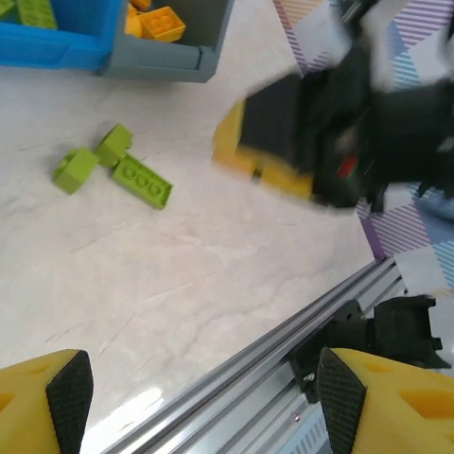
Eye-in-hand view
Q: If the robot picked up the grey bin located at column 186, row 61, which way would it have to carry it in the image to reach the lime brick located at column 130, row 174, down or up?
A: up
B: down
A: B
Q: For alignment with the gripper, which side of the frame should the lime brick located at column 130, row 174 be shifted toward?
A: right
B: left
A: A
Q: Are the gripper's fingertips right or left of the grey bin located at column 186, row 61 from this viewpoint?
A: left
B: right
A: B
